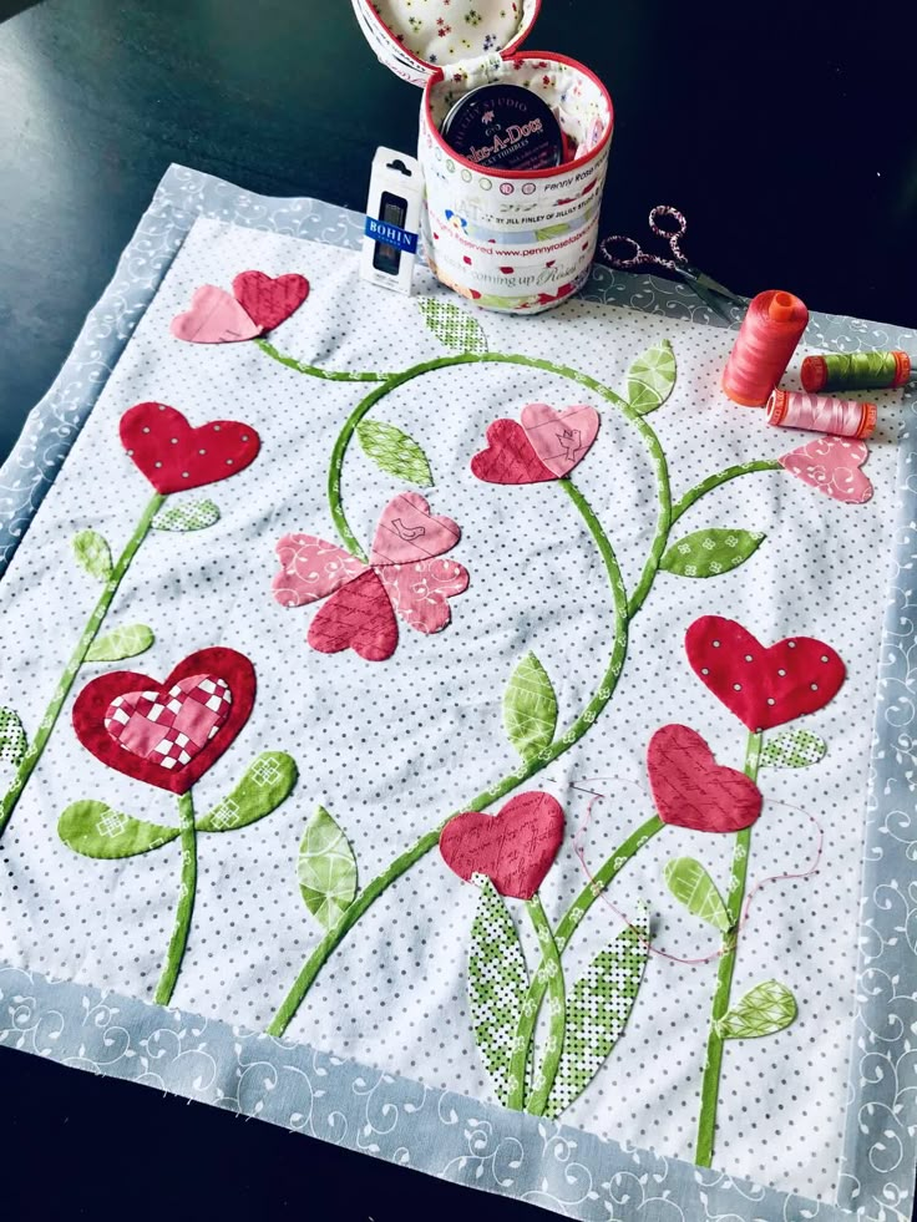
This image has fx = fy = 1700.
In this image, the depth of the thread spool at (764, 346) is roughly 91.1 centimeters.
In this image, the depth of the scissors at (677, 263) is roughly 100.2 centimeters.
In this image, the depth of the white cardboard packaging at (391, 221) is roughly 96.1 centimeters.
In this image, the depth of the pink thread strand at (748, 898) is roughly 80.8 centimeters.
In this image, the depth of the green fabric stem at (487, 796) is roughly 82.7 centimeters.
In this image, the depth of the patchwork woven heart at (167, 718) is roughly 84.2 centimeters.
